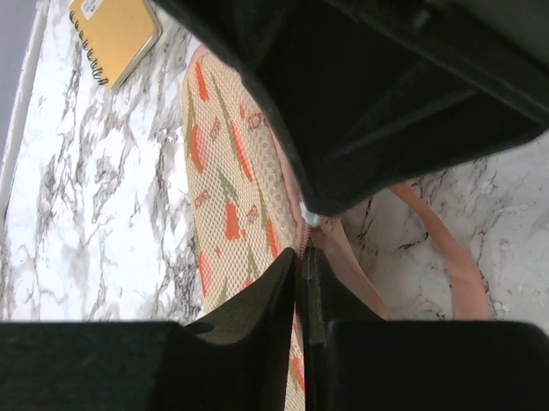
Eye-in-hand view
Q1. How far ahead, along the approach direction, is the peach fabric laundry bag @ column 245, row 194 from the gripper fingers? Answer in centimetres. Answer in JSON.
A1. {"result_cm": 5.3}

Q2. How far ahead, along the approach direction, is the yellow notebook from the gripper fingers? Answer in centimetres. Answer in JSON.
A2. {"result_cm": 28.0}

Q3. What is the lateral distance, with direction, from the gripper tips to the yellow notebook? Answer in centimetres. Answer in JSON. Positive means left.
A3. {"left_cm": 18.2}

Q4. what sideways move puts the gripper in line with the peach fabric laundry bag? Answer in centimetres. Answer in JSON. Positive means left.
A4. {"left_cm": 3.1}

